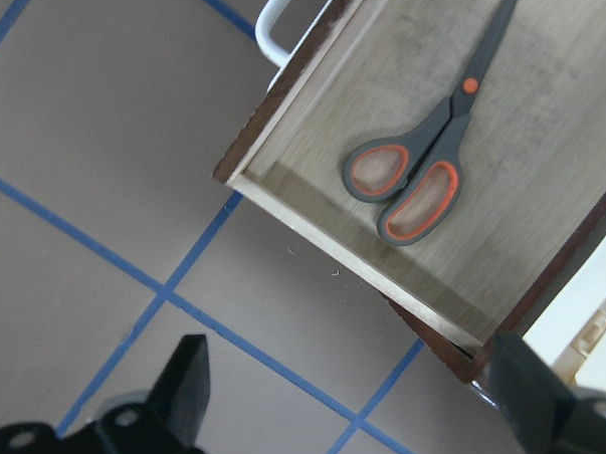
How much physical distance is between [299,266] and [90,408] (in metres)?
0.240

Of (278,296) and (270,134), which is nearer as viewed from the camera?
(270,134)

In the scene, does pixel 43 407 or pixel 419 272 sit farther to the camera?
pixel 43 407

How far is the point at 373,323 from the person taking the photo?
0.466 m

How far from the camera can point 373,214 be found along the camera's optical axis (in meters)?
0.330

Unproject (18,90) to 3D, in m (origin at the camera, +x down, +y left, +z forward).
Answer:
(-0.114, 0.239, 0.399)

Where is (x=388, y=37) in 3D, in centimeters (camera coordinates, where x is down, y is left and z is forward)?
(-12.9, -5.8, 31.7)

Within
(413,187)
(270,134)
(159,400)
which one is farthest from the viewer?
(413,187)

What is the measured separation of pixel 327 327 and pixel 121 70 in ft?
0.981

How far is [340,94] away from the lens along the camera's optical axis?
0.320m

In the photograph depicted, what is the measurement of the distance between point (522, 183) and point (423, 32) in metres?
0.125

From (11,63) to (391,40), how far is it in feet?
1.025

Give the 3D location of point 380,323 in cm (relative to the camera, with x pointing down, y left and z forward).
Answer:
(9.7, -7.7, 46.7)

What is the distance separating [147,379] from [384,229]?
0.923ft

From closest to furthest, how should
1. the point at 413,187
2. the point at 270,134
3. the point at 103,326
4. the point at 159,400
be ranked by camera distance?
the point at 159,400
the point at 270,134
the point at 413,187
the point at 103,326

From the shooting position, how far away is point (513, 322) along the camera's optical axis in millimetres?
257

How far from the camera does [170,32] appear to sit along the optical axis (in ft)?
1.323

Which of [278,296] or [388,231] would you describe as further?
[278,296]

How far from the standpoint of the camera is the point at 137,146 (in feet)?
1.364

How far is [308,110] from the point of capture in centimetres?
31.6

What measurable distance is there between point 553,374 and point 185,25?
393 mm

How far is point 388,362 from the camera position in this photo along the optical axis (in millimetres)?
475

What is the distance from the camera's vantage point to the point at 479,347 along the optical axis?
27.5cm
